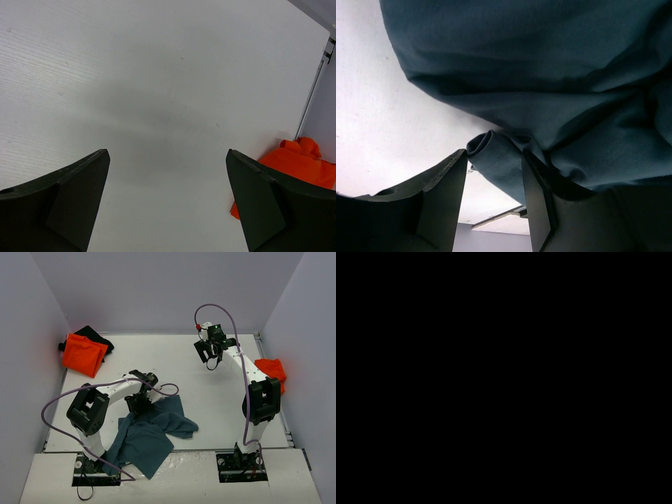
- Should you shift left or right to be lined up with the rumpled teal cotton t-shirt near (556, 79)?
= right
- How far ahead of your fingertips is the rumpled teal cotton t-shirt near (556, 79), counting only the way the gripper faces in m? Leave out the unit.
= 0.017
